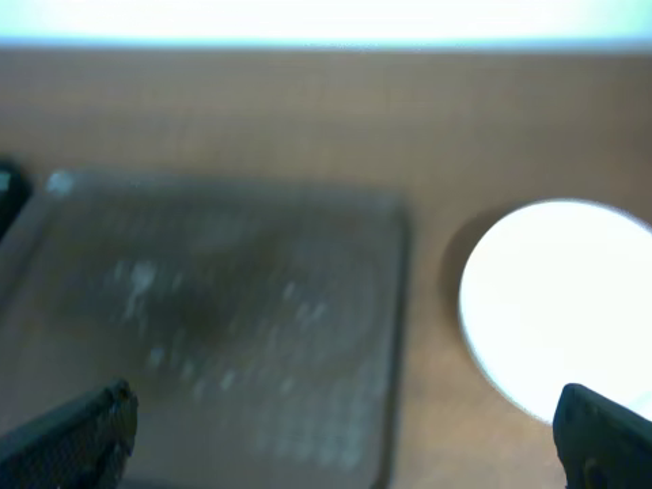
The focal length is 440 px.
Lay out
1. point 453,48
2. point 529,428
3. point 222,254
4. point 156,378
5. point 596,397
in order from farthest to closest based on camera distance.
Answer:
point 453,48
point 222,254
point 156,378
point 529,428
point 596,397

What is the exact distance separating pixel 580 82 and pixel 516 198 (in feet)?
0.708

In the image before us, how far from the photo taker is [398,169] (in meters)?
0.480

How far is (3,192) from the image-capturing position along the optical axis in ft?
1.610

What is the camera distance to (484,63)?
56.7cm

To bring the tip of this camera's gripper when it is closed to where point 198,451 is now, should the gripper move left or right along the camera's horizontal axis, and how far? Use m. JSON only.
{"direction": "left", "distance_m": 0.101}

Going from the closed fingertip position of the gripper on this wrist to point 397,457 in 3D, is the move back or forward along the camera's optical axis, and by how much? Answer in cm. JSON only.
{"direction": "forward", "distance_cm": 23.0}

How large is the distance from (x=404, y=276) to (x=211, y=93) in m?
0.365

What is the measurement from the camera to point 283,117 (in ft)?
1.781

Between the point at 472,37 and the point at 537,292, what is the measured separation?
0.386 metres

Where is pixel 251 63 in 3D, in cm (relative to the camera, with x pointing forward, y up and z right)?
(61.1, 25.1, -10.2)

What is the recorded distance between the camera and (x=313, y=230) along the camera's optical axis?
17.44 inches

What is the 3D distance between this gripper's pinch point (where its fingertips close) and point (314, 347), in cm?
28.7

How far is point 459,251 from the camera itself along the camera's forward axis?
41.6cm

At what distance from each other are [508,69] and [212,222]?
1.369 ft

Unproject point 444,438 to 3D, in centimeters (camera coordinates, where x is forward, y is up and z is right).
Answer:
(32.8, -14.6, 9.0)

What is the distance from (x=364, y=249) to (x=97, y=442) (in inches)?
13.88

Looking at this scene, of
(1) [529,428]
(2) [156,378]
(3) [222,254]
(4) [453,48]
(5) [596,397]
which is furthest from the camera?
(4) [453,48]

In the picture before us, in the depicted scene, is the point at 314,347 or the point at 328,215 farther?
the point at 328,215

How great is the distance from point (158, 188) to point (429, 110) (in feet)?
1.075

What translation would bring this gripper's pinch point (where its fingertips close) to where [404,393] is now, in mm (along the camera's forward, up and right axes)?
(254, -84, 59)

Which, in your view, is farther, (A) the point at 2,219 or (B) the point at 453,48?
(B) the point at 453,48

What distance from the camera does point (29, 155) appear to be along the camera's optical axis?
0.547 meters

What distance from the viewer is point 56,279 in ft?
1.447

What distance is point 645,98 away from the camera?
0.506 metres

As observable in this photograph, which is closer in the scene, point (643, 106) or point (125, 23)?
point (643, 106)

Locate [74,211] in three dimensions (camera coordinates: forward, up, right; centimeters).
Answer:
(48.8, 3.6, -27.4)
